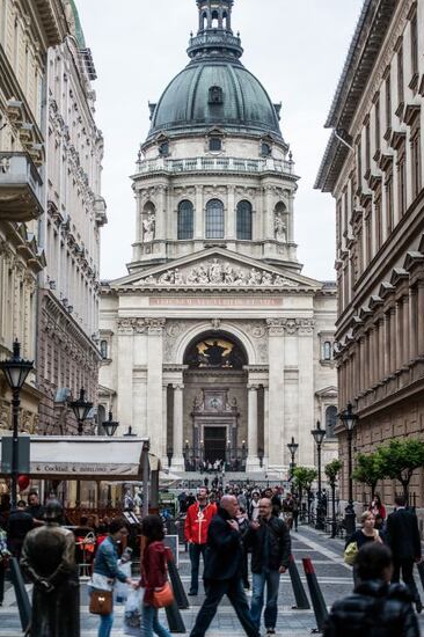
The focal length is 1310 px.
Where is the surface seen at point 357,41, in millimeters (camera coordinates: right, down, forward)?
(5472, -10442, 49226)

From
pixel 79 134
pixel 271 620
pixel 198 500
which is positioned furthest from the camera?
pixel 79 134

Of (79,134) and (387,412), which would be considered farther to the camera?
(79,134)

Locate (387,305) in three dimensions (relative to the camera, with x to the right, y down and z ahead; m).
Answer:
(6.00, -0.46, 44.85)

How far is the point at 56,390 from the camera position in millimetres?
48938

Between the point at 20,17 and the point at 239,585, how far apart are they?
87.1 feet

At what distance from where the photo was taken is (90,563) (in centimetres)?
2495

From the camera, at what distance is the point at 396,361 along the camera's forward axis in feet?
142

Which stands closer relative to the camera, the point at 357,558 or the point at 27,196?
the point at 357,558

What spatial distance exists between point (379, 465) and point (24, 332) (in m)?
11.7

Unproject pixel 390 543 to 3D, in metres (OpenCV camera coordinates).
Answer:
(2.54, 3.20, 18.68)

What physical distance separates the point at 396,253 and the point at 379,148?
23.5ft

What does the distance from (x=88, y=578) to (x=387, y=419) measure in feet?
73.9

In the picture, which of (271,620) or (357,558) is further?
(271,620)

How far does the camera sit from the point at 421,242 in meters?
36.0

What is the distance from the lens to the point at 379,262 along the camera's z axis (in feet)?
153

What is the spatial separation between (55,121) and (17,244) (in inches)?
473

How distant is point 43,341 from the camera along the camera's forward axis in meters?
44.7

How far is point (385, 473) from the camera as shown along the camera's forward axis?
1386 inches

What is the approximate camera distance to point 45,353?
4558cm

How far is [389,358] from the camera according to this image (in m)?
44.7

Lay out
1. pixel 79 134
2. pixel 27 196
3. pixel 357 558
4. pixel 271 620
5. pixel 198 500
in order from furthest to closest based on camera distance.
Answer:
pixel 79 134
pixel 27 196
pixel 198 500
pixel 271 620
pixel 357 558

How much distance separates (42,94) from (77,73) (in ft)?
46.6
